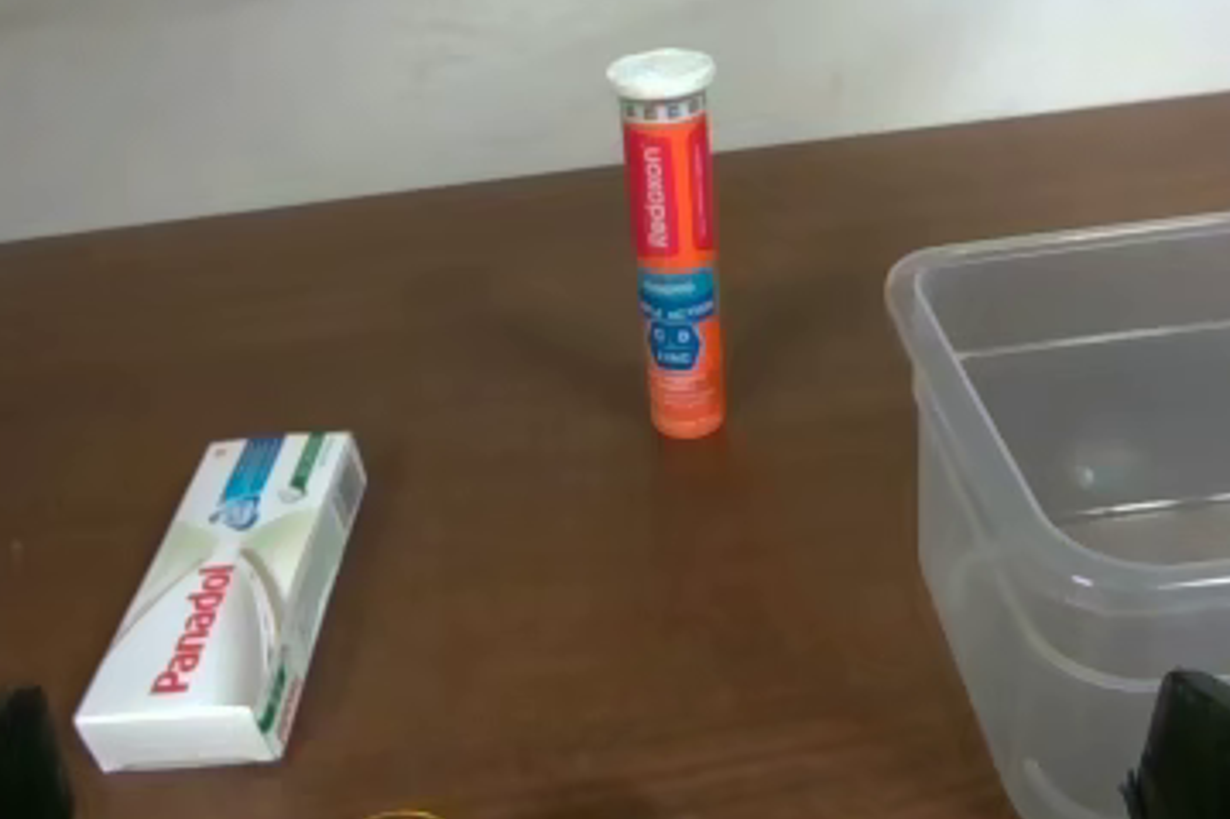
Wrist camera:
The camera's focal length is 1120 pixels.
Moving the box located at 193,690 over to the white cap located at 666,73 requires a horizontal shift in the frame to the right.
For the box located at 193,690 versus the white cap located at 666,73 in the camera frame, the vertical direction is down.
